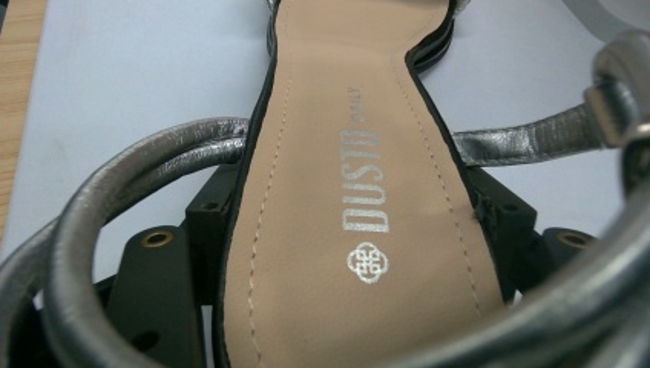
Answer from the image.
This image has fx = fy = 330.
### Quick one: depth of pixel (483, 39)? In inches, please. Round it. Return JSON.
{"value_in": 7}

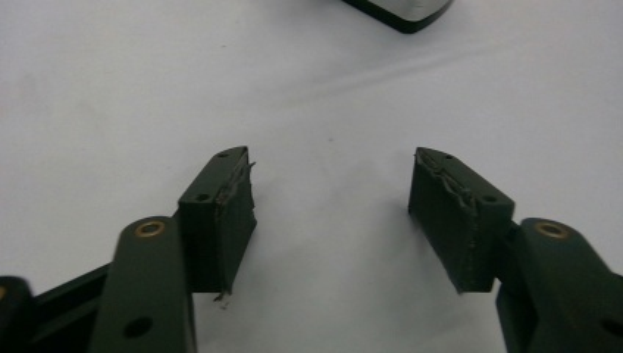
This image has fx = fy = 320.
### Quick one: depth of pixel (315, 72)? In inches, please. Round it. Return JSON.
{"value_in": 6}

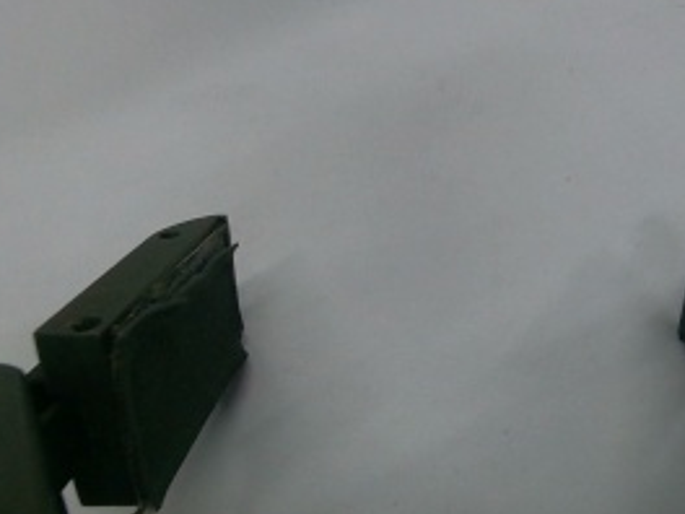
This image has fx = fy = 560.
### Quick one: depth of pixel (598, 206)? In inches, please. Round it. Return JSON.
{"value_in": 4}

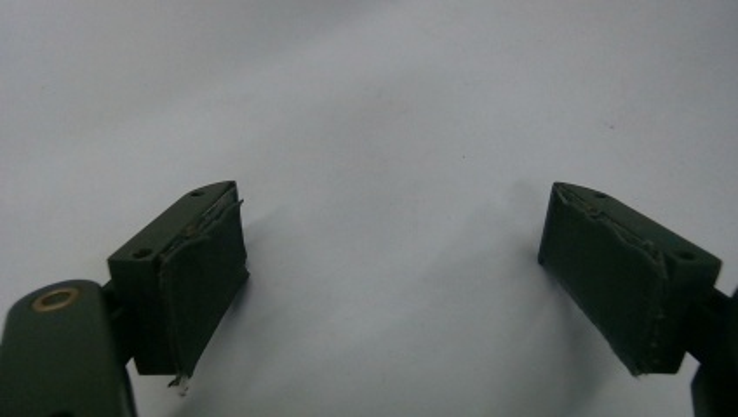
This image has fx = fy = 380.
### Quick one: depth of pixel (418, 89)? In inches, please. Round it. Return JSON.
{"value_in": 5}

